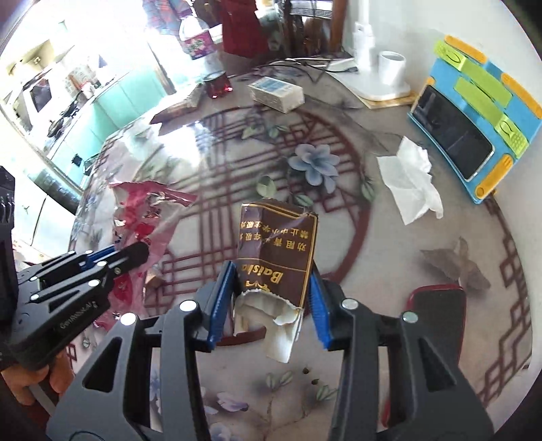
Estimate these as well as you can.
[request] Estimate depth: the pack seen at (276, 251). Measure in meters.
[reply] 0.11 m
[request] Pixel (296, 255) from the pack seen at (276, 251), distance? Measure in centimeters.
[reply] 1 cm
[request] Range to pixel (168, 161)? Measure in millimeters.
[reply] 367 mm
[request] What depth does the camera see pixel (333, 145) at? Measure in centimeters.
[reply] 30 cm
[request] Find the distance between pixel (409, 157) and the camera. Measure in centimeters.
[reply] 22 cm
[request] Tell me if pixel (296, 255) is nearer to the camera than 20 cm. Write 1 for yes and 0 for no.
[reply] 1
